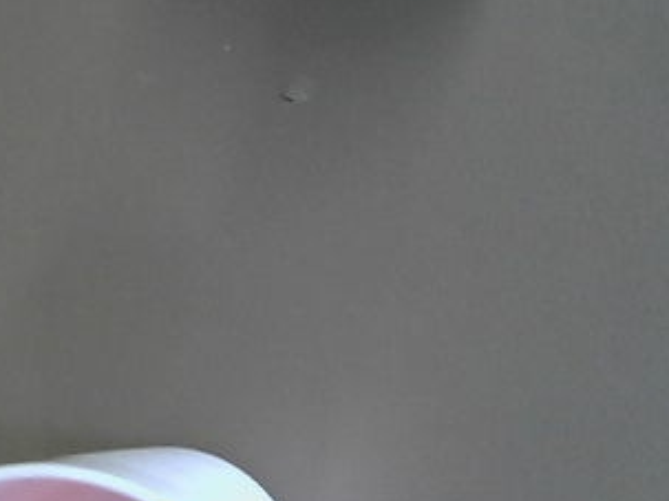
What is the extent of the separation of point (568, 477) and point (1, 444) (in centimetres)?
12.7

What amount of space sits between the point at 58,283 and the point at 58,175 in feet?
0.08

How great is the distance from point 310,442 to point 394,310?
35mm

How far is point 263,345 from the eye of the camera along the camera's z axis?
0.23 meters

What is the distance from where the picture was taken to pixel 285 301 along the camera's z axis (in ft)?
0.75

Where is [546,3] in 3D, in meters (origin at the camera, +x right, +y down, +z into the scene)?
(0.046, -0.054, 0.225)

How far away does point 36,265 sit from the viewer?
0.23 m

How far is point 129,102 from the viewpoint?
0.755 ft

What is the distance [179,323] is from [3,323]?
0.136ft

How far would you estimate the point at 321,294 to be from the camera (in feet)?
0.75

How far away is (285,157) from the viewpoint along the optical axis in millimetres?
228

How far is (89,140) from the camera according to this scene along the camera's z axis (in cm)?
23.0

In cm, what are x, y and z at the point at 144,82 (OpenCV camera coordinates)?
(-4.3, -3.8, 23.0)

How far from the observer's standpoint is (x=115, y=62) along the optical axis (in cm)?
23.0

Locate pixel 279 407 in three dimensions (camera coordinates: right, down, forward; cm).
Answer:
(-1.2, 3.5, 22.8)

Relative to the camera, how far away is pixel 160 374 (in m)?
0.23

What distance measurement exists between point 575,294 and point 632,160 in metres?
0.03

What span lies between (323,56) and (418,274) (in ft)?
0.17
